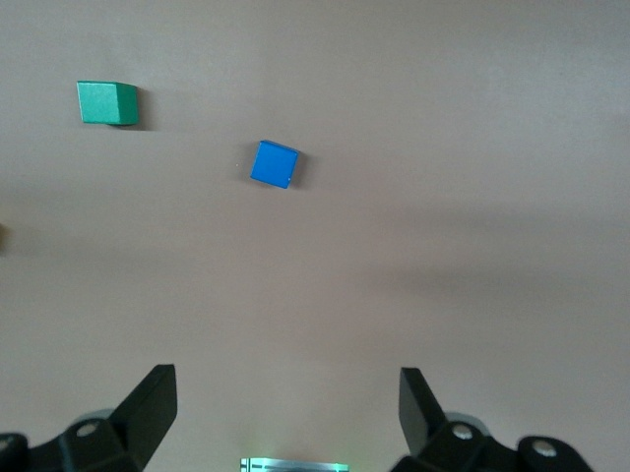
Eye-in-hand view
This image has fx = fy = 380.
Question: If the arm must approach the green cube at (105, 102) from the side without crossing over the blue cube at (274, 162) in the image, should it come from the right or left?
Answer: left

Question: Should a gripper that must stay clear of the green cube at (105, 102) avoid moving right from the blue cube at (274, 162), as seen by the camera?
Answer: no

